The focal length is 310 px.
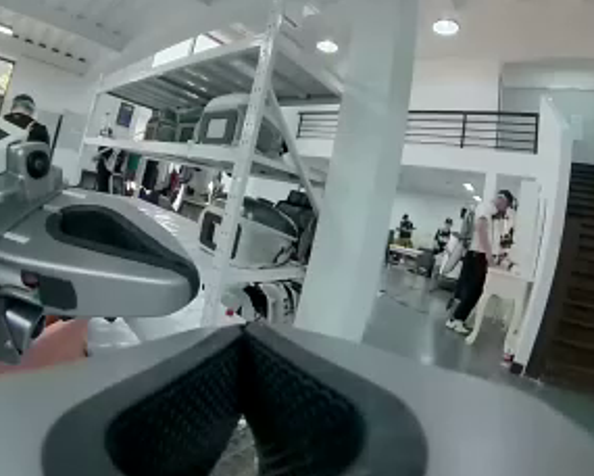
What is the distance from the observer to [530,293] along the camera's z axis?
112.12 inches

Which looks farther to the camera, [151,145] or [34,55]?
[34,55]

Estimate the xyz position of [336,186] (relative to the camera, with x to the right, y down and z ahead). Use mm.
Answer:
(172, -215, 1341)

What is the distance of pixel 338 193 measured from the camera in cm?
133.3

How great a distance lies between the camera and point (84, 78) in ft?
13.925

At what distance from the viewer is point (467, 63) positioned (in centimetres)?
617.5

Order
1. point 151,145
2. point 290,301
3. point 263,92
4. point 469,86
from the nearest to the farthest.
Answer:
1. point 263,92
2. point 151,145
3. point 290,301
4. point 469,86

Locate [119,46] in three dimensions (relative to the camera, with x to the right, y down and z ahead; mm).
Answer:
(-2315, -2454, 3233)

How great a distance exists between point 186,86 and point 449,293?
5588 mm

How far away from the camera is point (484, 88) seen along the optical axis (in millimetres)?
6063

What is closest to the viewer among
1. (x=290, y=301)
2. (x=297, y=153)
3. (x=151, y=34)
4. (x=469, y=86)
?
(x=297, y=153)

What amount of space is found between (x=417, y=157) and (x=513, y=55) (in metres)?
3.122

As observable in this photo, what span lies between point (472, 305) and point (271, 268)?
3.109 metres

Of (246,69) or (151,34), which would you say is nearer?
(246,69)

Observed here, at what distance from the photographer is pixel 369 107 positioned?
49.02 inches

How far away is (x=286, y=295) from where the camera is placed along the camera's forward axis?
7.472ft

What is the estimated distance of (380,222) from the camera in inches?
53.35

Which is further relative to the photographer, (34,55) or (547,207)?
(34,55)

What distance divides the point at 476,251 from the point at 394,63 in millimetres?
2991

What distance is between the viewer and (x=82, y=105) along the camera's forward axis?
4377 millimetres

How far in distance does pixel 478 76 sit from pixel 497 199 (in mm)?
4377

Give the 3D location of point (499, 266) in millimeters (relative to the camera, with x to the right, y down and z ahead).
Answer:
(2255, 378, 3338)

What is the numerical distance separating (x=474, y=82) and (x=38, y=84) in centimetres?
876.3
